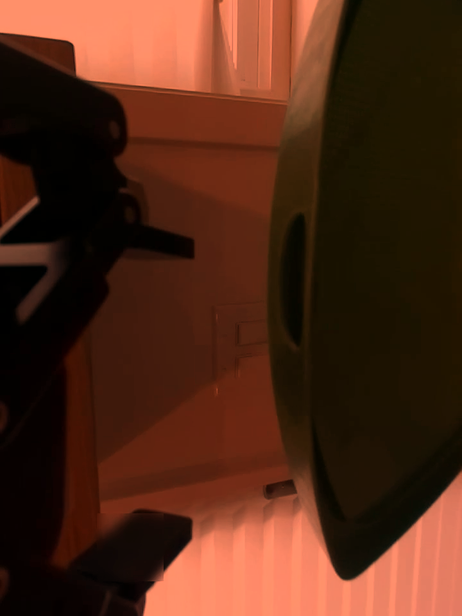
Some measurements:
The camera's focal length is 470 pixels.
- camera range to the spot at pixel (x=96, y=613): 0.098 m.
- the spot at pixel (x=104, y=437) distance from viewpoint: 0.640 m.
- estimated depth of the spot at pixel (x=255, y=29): 0.648 m.
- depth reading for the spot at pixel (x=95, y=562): 0.133 m.
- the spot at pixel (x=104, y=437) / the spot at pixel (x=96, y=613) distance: 0.572 m.
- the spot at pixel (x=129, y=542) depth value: 0.143 m.
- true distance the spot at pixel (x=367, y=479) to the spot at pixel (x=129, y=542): 0.144 m.
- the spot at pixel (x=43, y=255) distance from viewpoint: 0.097 m.
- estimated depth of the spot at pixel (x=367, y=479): 0.244 m.
